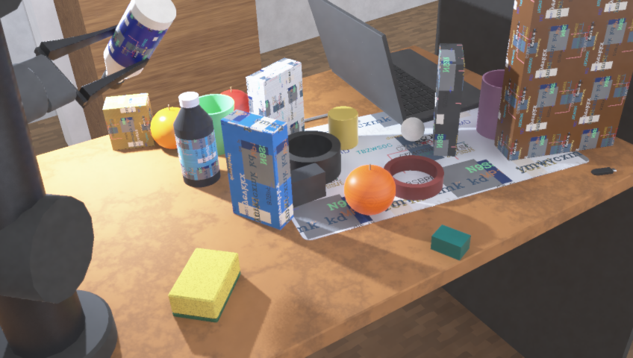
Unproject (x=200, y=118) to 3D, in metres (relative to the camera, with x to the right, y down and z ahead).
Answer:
(-0.181, -0.095, 0.959)

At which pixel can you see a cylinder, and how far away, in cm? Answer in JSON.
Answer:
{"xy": [344, 126], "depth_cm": 106.7}

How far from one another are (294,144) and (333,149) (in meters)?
0.079

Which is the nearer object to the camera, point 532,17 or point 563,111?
point 532,17

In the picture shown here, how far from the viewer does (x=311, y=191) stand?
0.957 metres

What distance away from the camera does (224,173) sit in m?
1.045

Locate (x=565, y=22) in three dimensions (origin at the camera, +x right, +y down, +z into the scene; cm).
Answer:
(37.4, -23.5, 92.3)

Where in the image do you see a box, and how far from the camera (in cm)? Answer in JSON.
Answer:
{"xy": [448, 98], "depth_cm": 100.5}

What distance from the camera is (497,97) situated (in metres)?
1.061

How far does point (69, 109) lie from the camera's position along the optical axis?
2.459 m

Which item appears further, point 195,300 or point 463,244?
point 463,244

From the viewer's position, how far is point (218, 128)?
105.9cm

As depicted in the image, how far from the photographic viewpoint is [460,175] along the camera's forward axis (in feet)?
3.325

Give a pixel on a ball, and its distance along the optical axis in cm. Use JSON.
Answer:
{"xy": [412, 129], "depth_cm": 108.4}

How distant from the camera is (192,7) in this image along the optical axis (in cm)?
191.8

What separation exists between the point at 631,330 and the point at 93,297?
1.114 meters

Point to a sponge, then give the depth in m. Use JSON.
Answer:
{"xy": [205, 285], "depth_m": 0.763}

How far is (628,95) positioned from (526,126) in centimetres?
27.4

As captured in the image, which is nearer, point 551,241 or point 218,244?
point 218,244

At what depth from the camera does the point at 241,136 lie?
0.852 meters

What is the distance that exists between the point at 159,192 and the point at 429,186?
1.428 ft
